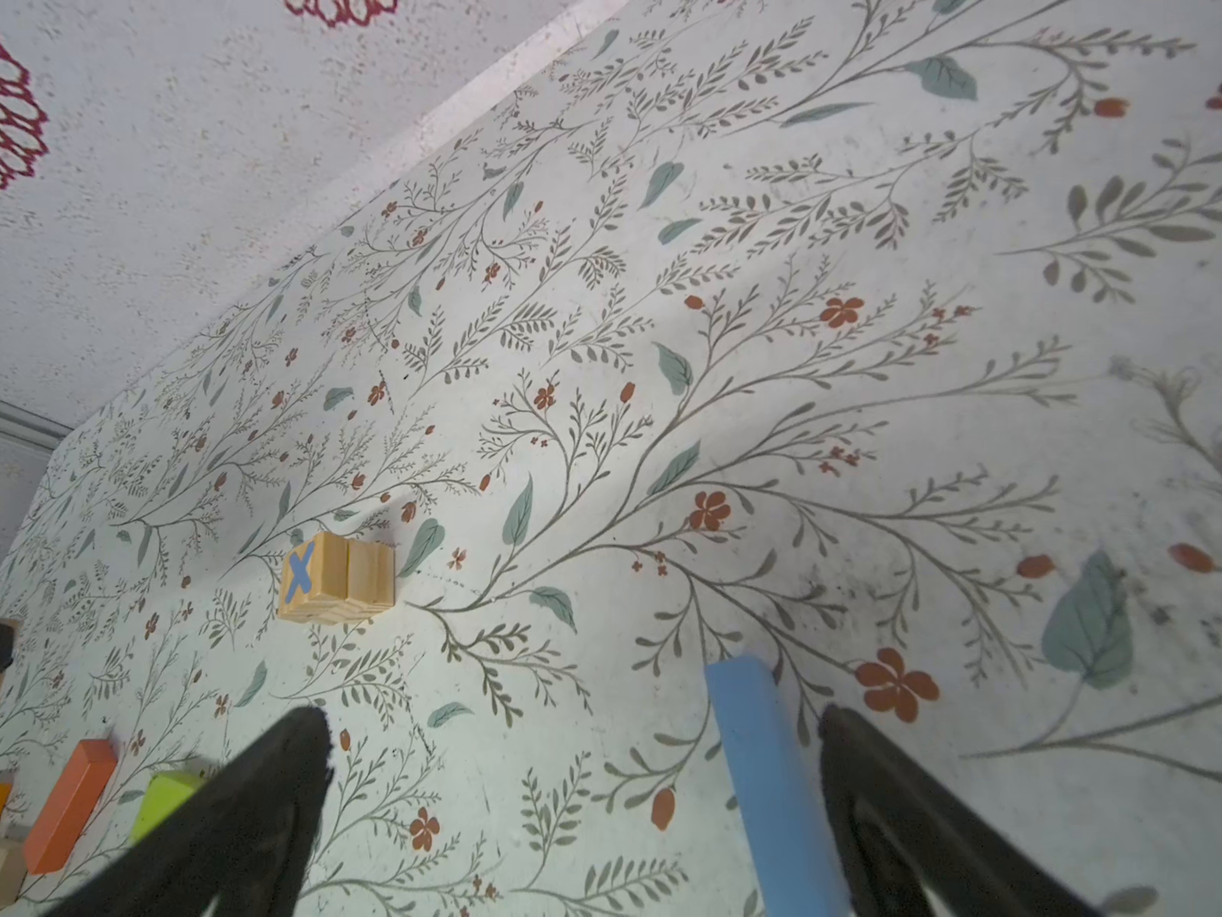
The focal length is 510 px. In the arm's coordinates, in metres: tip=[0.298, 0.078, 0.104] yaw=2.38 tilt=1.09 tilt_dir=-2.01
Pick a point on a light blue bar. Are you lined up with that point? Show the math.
Light blue bar: at (791, 842)
Where the gripper would land, going straight down: (721, 751)
Offset right in the image ≈ 0.022 m
Offset up in the image ≈ -0.019 m
Image right, in the arm's axes = (cos(yaw), sin(yaw)) = (cos(2.38), sin(2.38)) = (-0.724, 0.690)
Image up, in the arm's axes = (-sin(yaw), cos(yaw)) = (-0.690, -0.724)
Move = offset right × image right + offset up × image up = 0.022 × (-0.724, 0.690) + (-0.019) × (-0.690, -0.724) = (-0.003, 0.029) m
Goal = tip + move = (0.298, 0.078) + (-0.003, 0.029) = (0.295, 0.107) m
Length of the move = √((-0.003)² + 0.029²) = 0.029 m
Lined up (within 0.02 m)? 0.029 ≥ 0.02, so no
